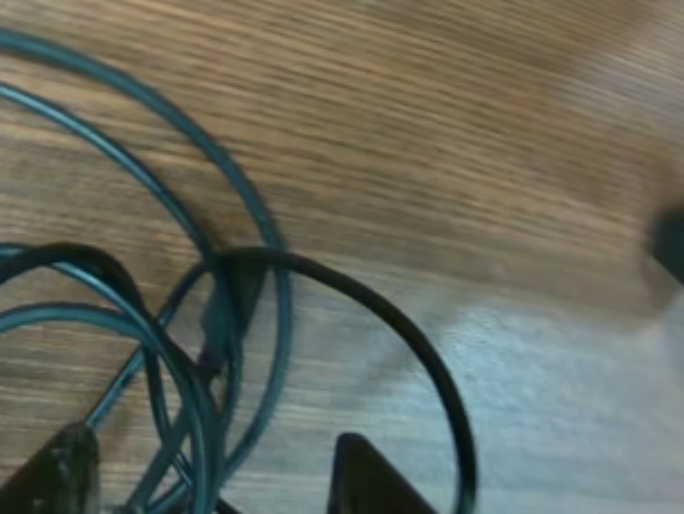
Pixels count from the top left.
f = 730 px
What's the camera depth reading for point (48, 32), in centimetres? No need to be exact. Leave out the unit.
16
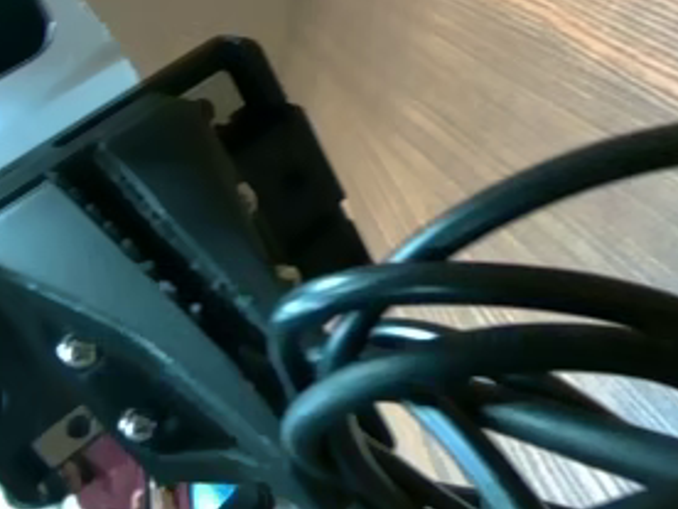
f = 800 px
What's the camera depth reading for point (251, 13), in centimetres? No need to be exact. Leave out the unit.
78
